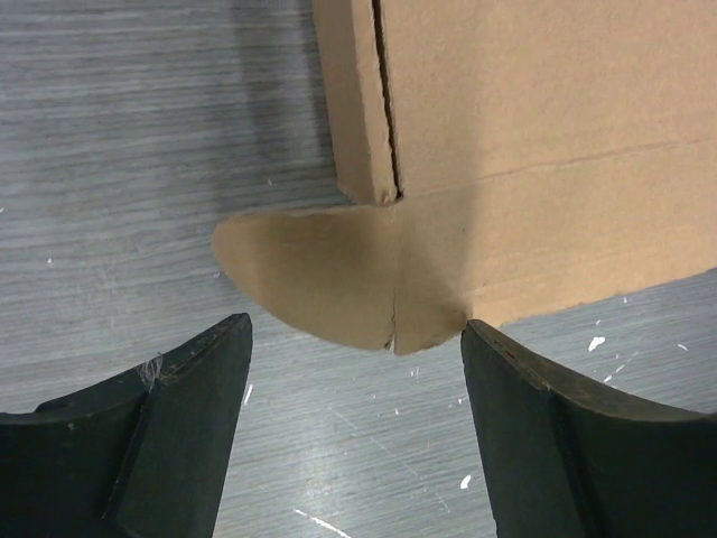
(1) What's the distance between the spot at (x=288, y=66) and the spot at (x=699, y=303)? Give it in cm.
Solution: 25.5 centimeters
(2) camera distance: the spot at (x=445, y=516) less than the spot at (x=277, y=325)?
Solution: no
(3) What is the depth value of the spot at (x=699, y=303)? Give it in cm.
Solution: 24.7 centimeters
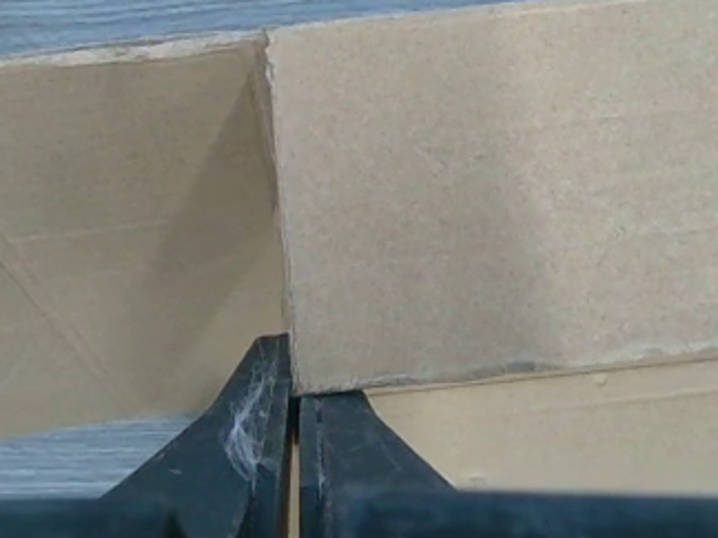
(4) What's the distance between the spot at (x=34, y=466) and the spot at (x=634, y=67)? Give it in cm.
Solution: 23.7 centimeters
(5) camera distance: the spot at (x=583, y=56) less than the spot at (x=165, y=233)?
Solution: yes
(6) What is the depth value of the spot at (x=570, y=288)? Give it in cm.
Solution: 12.7 centimeters
